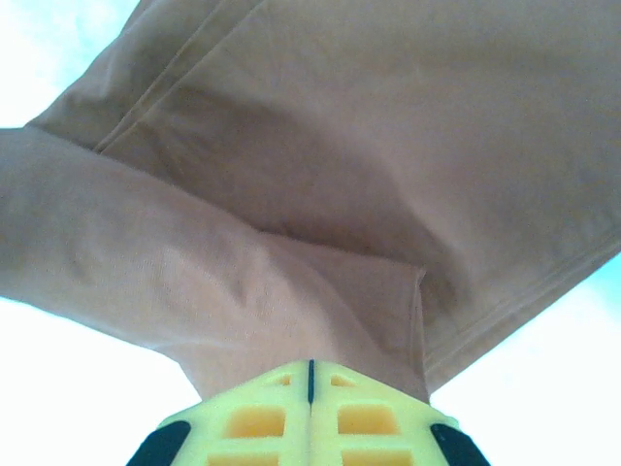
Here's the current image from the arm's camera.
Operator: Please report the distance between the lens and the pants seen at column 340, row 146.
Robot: 19.5 centimeters
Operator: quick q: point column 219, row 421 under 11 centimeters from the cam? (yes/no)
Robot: yes
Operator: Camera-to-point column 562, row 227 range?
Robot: 18.4 centimeters
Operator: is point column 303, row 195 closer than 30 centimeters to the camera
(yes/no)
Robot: yes
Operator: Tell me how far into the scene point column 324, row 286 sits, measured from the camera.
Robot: 18.7 centimeters
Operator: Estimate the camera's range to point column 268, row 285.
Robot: 18.5 centimeters
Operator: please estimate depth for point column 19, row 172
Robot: 20.5 centimeters
